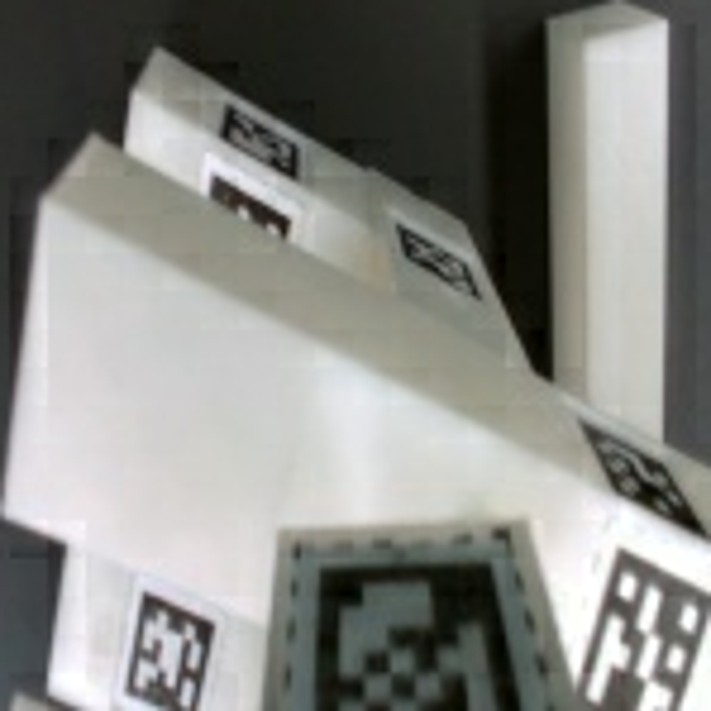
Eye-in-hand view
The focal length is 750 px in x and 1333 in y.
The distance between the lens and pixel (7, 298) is 21 cm.
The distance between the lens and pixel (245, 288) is 12 cm.
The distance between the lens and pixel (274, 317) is 12 cm.
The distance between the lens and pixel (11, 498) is 12 cm.
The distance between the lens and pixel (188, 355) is 11 cm.
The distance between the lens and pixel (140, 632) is 20 cm.
